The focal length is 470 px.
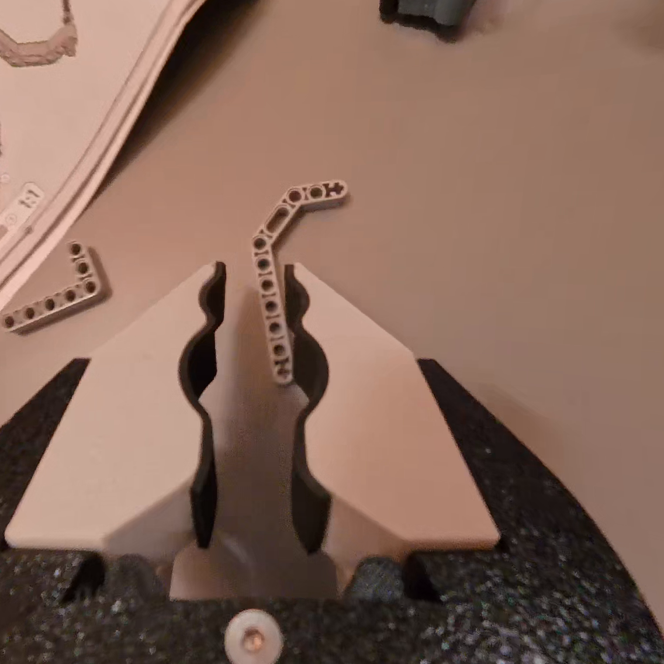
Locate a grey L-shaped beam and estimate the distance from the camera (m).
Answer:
(60, 298), 0.158 m

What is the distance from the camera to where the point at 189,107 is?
0.18 metres

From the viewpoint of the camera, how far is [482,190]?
191 mm

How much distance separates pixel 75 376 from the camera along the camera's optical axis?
8.4 centimetres

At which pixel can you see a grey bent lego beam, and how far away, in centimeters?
(270, 280), 16.9 centimeters

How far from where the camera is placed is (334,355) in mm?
99

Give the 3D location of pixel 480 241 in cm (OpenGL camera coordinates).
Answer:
(5.2, 3.5, -18.8)

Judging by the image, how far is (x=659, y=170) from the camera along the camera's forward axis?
201 millimetres

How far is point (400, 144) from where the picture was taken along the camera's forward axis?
0.623 feet

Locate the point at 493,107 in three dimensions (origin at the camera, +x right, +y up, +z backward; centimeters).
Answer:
(6.0, 8.9, -19.7)

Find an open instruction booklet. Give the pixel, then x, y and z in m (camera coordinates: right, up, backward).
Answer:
(0,0), at (-0.130, 0.129, -0.160)

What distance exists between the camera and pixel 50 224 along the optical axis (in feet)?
0.54

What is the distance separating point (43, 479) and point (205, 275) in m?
0.07

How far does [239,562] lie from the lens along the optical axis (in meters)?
0.16
